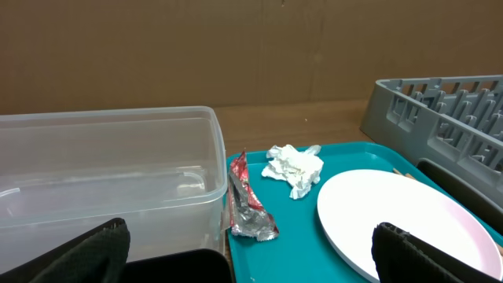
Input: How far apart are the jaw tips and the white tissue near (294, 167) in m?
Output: It measures 0.284 m.
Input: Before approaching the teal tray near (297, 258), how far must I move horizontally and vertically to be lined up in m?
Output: Just 0.049 m right and 0.158 m down.
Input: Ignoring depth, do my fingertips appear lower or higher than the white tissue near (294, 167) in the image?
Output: In the image, the fingertips appear lower than the white tissue near (294, 167).
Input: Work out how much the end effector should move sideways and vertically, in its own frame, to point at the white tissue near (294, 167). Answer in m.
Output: You'd move 0.061 m right and 0.125 m down.
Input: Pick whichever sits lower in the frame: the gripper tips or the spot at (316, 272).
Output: In the frame, the spot at (316, 272) appears lower than the gripper tips.
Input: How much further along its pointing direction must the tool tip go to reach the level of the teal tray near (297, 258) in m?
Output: Roughly 0.119 m.
